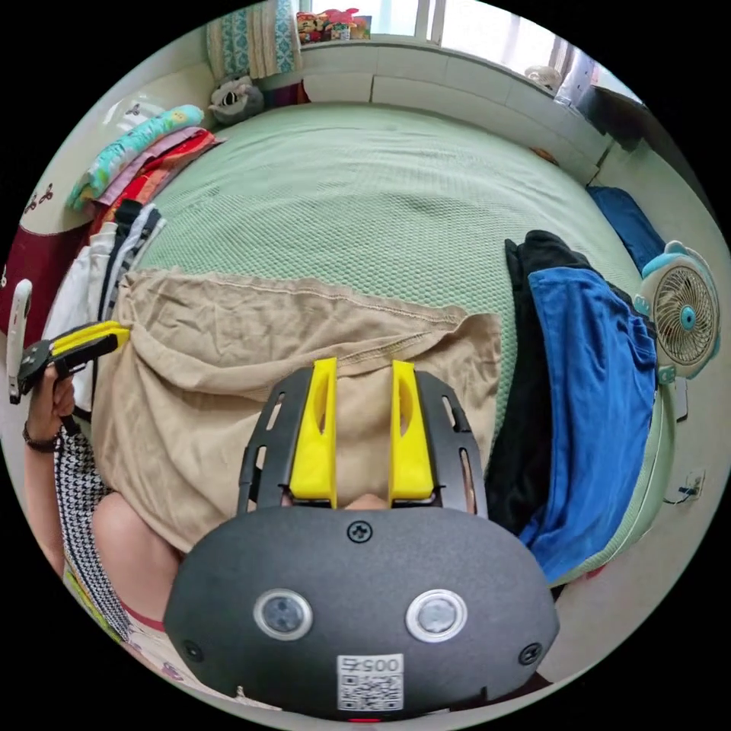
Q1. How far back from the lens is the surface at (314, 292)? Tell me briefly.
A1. The camera is 21 cm from the surface at (314, 292).

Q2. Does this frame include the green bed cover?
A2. yes

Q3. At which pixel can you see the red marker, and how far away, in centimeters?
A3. This photo doesn't show any red marker.

